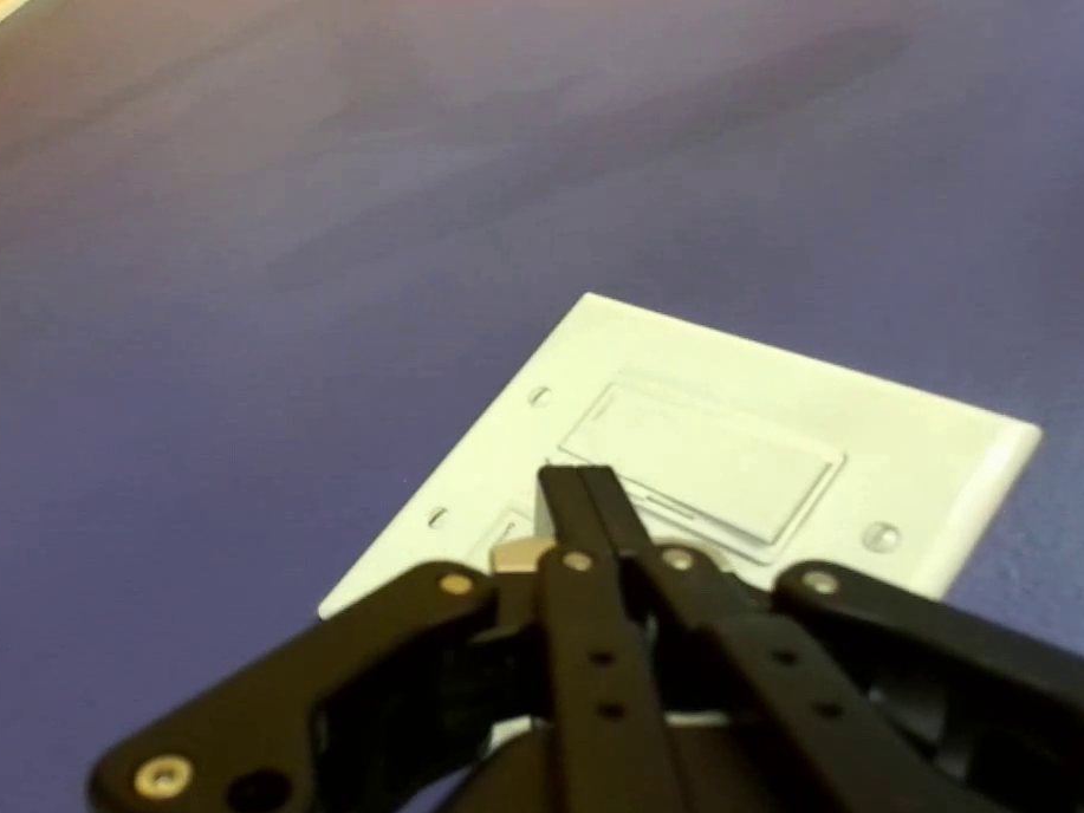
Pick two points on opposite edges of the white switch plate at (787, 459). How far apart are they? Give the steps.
Physical size ≈ 14.0 cm
Edges: (448, 455), (1039, 437)
Apparent size = √((1039 - 448)² + (455 - 437)²) = 591 px
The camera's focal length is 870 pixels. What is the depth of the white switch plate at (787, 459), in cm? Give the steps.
Depth = focal length · physical size / apparent size = 870 · 14.0 / 591 = 20.6 cm
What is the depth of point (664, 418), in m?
0.23
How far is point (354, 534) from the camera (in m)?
0.25
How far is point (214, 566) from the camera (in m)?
0.27
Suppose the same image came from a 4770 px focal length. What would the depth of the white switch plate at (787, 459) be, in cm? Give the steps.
Depth = focal length · physical size / apparent size = 4770 · 14.0 / 591 = 113.0 cm
